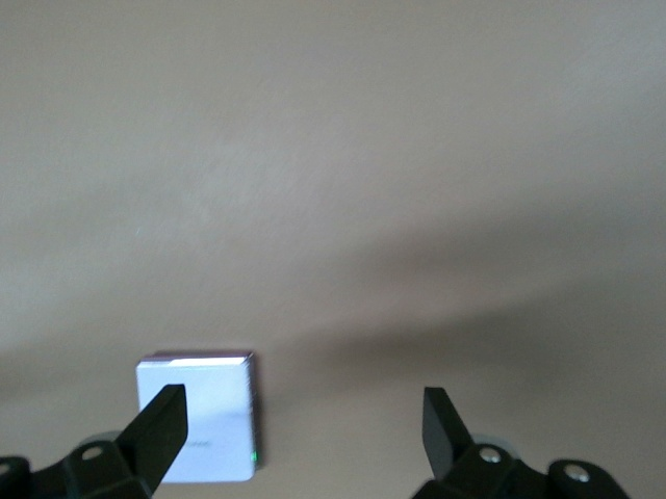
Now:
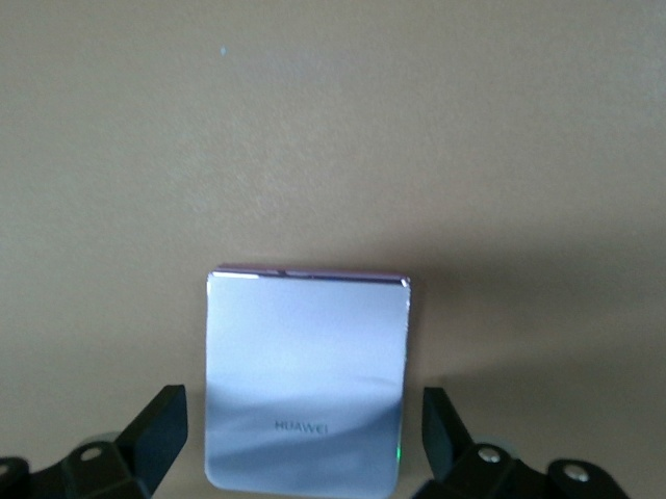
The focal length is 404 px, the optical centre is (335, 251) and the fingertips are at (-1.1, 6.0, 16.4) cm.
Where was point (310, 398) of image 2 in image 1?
[201, 427]
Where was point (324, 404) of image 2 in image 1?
[208, 430]
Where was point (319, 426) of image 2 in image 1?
[207, 442]
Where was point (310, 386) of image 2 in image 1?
[200, 421]
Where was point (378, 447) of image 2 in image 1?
[240, 452]
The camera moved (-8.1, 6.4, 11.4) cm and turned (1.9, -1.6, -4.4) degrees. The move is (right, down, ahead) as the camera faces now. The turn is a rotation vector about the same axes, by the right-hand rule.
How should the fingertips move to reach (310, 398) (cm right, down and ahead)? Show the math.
In image 1: (201, 427)
Lens distortion: small
Corrected for the turn = (201, 427) rotated by (-1.9, 1.6, 4.4) degrees = (198, 431)
Shift in x = 198 - 310 = -112 px
Pixels from centre = 198 - 335 = -137 px
Depth = (focal length * move right - pixels from centre * move ahead) / shift = (404 * (-8.1) - (-137) * 11.4) / (-112) = (-3272.4 - (-1561.8)) / (-112) = -1710.6 / (-112) = 15.3 cm
Right of the camera = (x - centre x) * depth / focal length = (310 - 335) * 15.3 / 404 = -0.9 cm
Down from the camera = (y - centre y) * depth / focal length = (398 - 251) * 15.3 / 404 = 5.6 cm
Offset = (right, down, depth) - fingertips = (-0.9, 5.6, 15.3) - (-1.1, 6.0, 16.4) = (0.2, -0.4, -1.1) cm
Between the fingers? yes
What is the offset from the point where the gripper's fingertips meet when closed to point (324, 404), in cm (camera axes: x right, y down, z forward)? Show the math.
In image 1: (208, 430)
Lens distortion: small
Corrected for the turn = (208, 430) rotated by (-1.9, 1.6, 4.4) degrees = (205, 435)
Shift in x = 205 - 324 = -119 px
Pixels from centre = 205 - 335 = -130 px
Depth = (focal length * move right - pixels from centre * move ahead) / shift = (404 * (-8.1) - (-130) * 11.4) / (-119) = (-3272.4 - (-1482)) / (-119) = -1790.4 / (-119) = 15.0 cm
Right of the camera = (x - centre x) * depth / focal length = (324 - 335) * 15.0 / 404 = -0.4 cm
Down from the camera = (y - centre y) * depth / focal length = (404 - 251) * 15.0 / 404 = 5.7 cm
Offset = (right, down, depth) - fingertips = (-0.4, 5.7, 15.0) - (-1.1, 6.0, 16.4) = (0.7, -0.3, -1.4) cm
Between the fingers? yes
